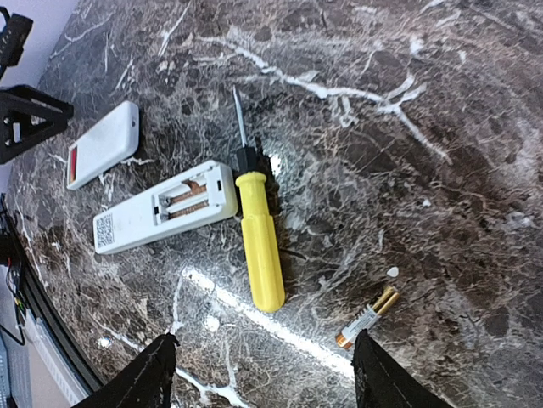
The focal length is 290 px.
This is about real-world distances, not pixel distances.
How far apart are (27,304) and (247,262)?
470mm

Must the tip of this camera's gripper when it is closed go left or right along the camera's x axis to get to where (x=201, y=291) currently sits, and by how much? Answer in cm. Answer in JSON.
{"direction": "left", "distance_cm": 4.4}

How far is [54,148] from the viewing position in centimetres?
35.8

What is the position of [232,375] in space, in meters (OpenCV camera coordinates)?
(-0.022, 0.118, 0.178)

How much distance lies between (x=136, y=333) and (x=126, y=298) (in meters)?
0.033

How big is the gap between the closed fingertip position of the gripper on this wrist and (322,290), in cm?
7.4

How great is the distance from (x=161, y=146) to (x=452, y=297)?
23.7cm

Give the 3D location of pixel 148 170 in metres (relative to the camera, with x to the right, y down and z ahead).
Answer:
(-0.100, -0.030, 0.238)

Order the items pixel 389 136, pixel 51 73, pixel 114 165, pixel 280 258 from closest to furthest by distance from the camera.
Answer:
pixel 389 136 < pixel 280 258 < pixel 114 165 < pixel 51 73

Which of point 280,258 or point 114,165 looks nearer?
point 280,258

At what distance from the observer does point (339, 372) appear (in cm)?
14.7

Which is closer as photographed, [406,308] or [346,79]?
[406,308]

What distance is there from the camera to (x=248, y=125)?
196 millimetres

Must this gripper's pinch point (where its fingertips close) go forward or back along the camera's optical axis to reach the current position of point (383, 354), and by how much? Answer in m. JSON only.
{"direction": "back", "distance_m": 0.018}

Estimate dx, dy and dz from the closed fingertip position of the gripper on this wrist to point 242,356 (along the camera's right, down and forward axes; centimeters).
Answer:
(-1.5, 5.0, 8.3)

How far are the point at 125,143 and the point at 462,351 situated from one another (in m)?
0.289

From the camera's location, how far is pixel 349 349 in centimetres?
14.7

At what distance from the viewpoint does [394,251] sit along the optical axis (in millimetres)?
144

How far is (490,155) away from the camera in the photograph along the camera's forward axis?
0.123 m

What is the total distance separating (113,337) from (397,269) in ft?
0.857

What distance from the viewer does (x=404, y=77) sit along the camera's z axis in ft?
0.491

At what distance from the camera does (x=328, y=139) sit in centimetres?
16.8

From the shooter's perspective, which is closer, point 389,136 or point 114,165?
point 389,136

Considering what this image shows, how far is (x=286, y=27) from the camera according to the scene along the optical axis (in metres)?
0.192

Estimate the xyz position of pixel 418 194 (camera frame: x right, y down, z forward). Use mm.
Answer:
(83, -6, 141)

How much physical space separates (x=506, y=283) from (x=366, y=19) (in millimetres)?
185

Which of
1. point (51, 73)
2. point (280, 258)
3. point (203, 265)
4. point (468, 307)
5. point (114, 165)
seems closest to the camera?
point (468, 307)
